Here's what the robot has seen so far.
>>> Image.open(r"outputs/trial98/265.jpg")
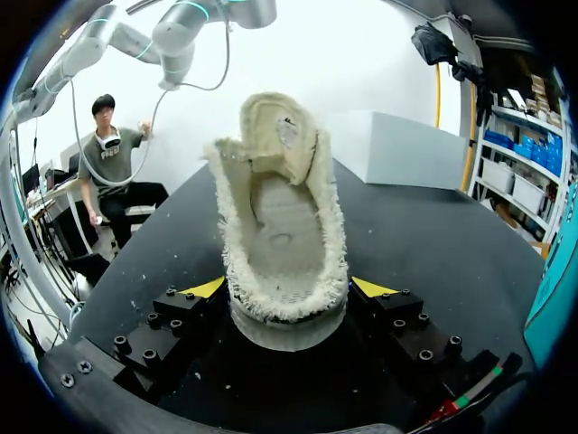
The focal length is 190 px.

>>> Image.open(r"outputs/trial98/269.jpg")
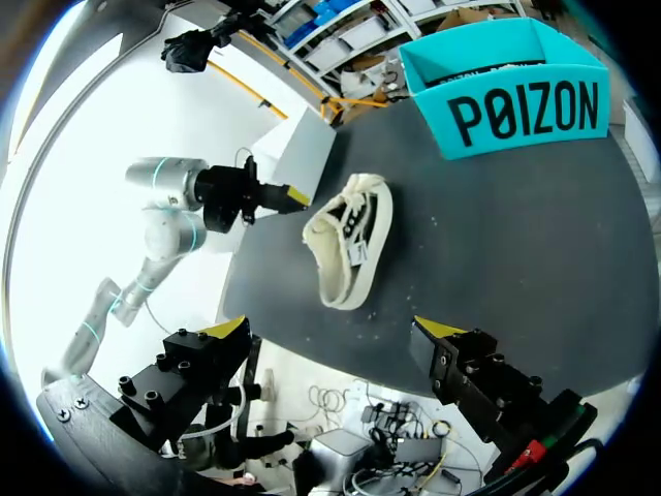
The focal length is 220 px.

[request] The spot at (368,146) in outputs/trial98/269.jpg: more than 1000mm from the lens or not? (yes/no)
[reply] No
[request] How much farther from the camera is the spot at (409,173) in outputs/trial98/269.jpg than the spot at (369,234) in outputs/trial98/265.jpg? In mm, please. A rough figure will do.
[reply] 205
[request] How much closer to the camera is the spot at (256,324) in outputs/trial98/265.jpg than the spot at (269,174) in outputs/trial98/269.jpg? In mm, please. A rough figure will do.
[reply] 769
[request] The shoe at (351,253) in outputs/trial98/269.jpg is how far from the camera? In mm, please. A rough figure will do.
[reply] 338
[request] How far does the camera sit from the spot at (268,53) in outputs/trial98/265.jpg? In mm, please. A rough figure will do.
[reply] 1099
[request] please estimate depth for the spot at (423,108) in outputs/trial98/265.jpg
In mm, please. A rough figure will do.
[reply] 1313
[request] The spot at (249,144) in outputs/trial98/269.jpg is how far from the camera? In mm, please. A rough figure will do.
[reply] 1704
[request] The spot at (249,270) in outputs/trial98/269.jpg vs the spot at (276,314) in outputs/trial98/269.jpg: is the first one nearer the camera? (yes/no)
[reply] No
